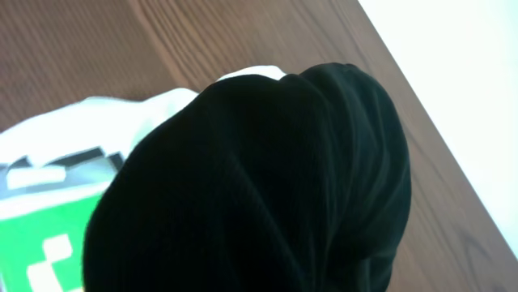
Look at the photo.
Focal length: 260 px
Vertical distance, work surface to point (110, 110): 57 mm
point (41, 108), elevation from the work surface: 0 mm
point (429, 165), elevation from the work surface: 0 mm
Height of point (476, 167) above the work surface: 22 mm
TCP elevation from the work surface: 113 mm
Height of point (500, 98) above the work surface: 90 mm
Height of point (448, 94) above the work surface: 40 mm
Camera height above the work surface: 202 mm
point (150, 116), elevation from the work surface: 53 mm
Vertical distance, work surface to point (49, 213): 52 mm
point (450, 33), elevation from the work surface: 80 mm
